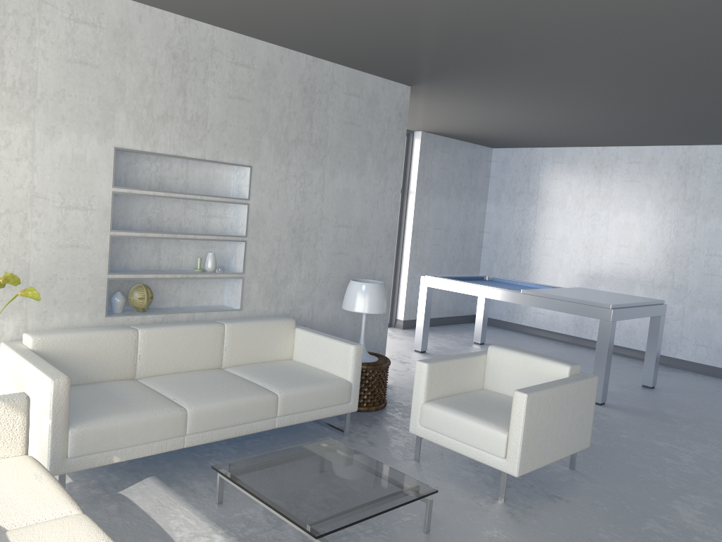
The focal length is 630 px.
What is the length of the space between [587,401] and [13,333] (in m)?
3.21

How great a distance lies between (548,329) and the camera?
822 cm

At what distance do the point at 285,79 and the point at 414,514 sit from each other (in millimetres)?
2918

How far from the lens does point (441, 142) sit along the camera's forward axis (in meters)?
8.04

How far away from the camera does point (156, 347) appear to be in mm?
3648

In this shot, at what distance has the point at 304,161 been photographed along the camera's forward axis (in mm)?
4523

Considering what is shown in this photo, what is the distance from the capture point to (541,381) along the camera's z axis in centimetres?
373

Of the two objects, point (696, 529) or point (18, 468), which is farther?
point (696, 529)

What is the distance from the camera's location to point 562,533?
297 cm

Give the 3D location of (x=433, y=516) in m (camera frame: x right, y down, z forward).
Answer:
(0.35, 1.19, 3.02)

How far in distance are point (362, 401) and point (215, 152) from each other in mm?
2012

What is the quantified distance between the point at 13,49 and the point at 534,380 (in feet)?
11.1

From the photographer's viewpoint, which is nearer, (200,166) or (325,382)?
(325,382)

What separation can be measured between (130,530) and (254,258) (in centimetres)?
206

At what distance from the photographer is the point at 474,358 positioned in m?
3.94

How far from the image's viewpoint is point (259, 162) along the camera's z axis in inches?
168

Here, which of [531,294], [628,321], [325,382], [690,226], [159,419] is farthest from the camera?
[628,321]

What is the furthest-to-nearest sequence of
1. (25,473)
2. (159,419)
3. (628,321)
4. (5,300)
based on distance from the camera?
1. (628,321)
2. (5,300)
3. (159,419)
4. (25,473)

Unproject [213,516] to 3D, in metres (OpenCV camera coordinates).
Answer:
(-0.67, 1.11, 2.84)

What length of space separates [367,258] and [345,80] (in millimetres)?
1399

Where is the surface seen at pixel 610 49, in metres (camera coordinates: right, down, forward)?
(1.45, -1.29, 3.64)

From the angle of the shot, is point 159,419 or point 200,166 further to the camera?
point 200,166

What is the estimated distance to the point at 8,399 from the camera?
2411 millimetres
